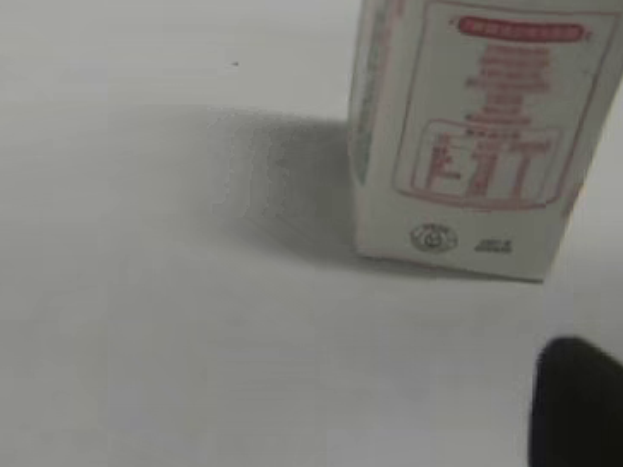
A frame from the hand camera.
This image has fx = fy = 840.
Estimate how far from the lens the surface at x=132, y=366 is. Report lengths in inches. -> 7.3
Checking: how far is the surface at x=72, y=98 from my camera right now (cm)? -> 24.7
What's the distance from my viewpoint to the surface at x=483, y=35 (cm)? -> 17.0
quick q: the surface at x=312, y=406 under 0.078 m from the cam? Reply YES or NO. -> NO.
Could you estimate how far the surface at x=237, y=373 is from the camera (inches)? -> 7.4
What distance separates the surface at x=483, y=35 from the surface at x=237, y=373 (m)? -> 0.088
